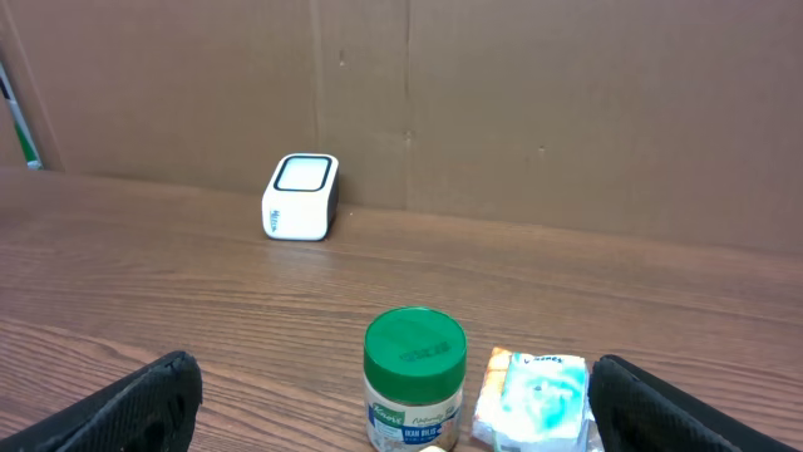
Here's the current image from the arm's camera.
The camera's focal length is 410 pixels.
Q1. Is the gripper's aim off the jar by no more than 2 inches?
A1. No.

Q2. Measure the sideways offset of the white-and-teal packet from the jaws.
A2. Right by 3.4 inches.

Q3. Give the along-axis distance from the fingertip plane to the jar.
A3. 4.2 inches.

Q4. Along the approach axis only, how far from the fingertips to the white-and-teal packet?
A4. 4.4 inches.

